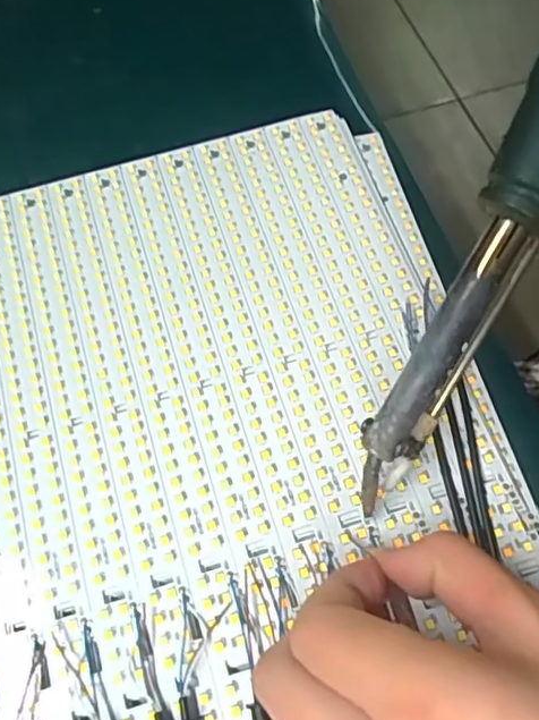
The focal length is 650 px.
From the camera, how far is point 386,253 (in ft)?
0.96

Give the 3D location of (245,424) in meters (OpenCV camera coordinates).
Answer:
(-0.010, 0.026, 0.257)

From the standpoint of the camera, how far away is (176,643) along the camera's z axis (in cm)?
21.9

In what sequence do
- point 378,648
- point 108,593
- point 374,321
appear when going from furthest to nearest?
point 374,321
point 108,593
point 378,648

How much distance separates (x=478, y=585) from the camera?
0.19 meters

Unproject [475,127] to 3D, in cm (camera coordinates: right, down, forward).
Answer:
(40.4, -45.4, 132.1)

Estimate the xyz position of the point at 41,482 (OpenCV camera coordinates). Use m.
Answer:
(-0.089, 0.048, 0.248)

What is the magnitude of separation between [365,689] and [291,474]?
0.10 meters

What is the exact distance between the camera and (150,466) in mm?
250

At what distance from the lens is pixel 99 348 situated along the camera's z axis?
0.28m

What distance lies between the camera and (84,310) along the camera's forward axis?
28.4cm

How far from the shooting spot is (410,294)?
11.14 inches

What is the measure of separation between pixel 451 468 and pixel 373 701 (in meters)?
0.11

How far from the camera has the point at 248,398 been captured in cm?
26.2

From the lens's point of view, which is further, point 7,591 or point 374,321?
point 374,321

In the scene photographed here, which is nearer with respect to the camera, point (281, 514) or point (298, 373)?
point (281, 514)

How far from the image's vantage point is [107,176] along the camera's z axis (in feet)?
1.03

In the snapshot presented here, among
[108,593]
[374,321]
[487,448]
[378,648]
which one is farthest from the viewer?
[374,321]

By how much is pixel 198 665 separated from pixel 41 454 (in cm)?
10.2

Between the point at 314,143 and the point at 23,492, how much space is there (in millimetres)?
208

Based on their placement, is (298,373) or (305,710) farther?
(298,373)

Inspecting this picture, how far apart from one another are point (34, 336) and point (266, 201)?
0.12 m

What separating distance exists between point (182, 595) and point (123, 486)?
4.8 centimetres
